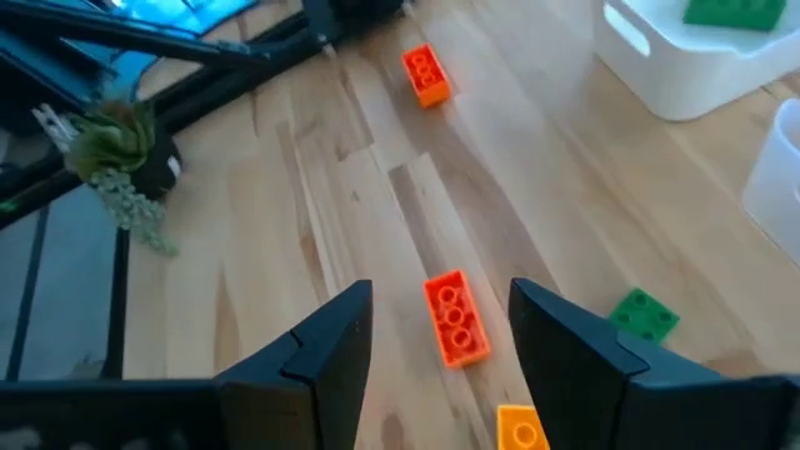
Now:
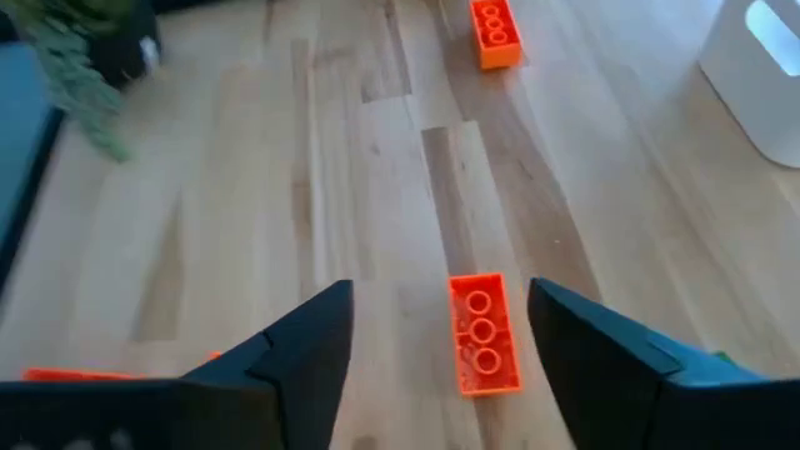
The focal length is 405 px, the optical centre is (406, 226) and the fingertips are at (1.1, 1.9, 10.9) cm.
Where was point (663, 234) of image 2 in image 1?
[586, 203]
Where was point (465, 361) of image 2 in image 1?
[446, 341]
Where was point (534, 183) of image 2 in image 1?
[481, 190]
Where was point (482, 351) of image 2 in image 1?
[457, 331]
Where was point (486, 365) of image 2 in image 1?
[461, 340]
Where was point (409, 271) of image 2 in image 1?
[399, 286]
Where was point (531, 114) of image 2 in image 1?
[469, 133]
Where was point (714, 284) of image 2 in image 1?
[633, 233]
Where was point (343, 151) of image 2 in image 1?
[332, 205]
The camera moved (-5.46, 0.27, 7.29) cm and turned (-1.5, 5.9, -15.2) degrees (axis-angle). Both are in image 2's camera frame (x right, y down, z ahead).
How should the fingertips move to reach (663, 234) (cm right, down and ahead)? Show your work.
In image 1: (586, 203)
Lens distortion: small
With the camera's turn undone = (586, 203) rotated by (1.5, -5.9, 15.2) degrees = (540, 234)
Disparity in x = 540 − 663 = -123 px
Pixels from centre = 540 − 406 = 134 px
Depth = (focal length × move right − pixels from centre × move ahead) / disparity = (405 × (-5.46) − 134 × 7.29) / (-123) = (-2211.3 − 976.86) / (-123) = -3188.16 / (-123) = 25.9 cm
Right of the camera ≈ 16.6 cm
Down from the camera ≈ 0.5 cm
From the fingertips = (right, down, depth) − fingertips = (16.6, 0.5, 25.9) − (1.1, 1.9, 10.9) = (15.5, -1.4, 15.0) cm
If I closed now, would that point be between the fingertips? no
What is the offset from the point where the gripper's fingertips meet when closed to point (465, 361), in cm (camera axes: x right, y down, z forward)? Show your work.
In image 1: (446, 341)
Lens distortion: small
With the camera's turn undone = (446, 341) rotated by (1.5, -5.9, 15.2) degrees = (375, 331)
Disparity in x = 375 − 465 = -90 px
Pixels from centre = 375 − 406 = -31 px
Depth = (focal length × move right − pixels from centre × move ahead) / disparity = (405 × (-5.46) − (-31) × 7.29) / (-90) = (-2211.3 − (-225.99)) / (-90) = -1985.31 / (-90) = 22.1 cm
Right of the camera = (x − centre x) × depth / focal length = (465 − 406) × 22.1 / 405 = 3.2 cm
Down from the camera = (y − centre y) × depth / focal length = (361 − 226) × 22.1 / 405 = 7.4 cm
From the fingertips = (right, down, depth) − fingertips = (3.2, 7.4, 22.1) − (1.1, 1.9, 10.9) = (2.1, 5.5, 11.2) cm
If I closed now, would that point be between the fingertips? no
